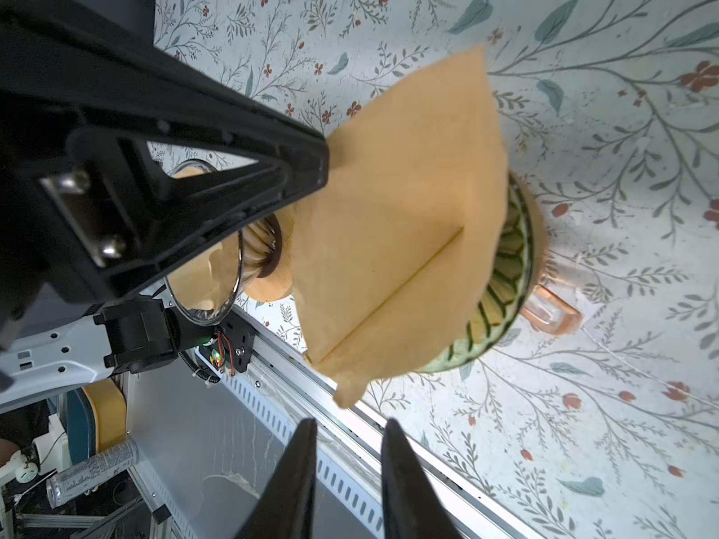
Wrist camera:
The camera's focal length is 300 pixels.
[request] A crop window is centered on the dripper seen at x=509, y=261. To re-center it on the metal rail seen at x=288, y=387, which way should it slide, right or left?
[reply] left
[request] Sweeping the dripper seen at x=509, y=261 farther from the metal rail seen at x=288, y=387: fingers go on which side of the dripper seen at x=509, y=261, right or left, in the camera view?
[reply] left
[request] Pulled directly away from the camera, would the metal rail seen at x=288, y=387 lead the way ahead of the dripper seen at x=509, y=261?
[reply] yes
